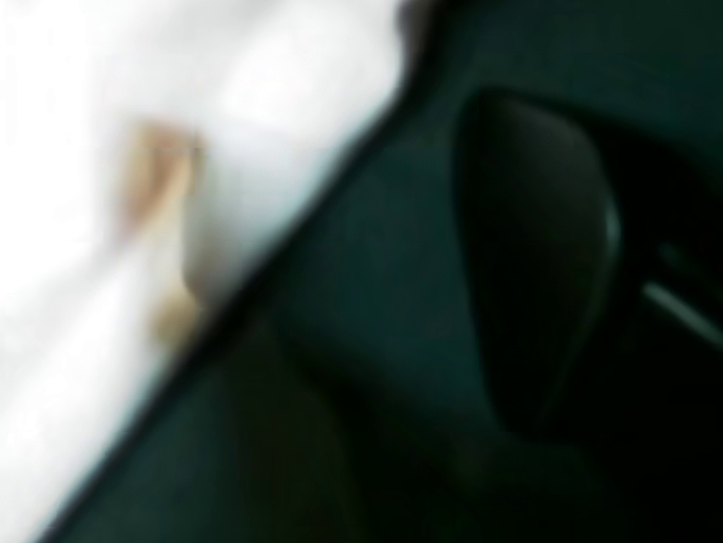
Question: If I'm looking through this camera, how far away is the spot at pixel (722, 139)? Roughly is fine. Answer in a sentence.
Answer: Measured from the camera, the spot at pixel (722, 139) is 0.11 metres away.

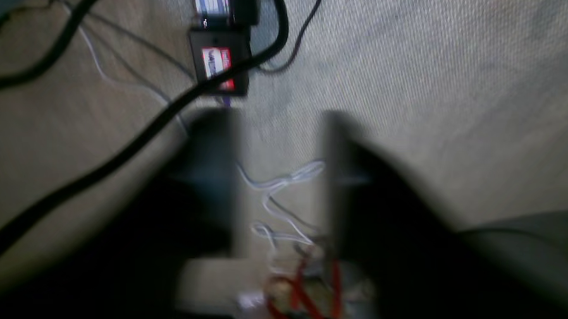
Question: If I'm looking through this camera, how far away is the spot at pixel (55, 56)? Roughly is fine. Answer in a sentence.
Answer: Measured from the camera, the spot at pixel (55, 56) is 0.68 metres away.

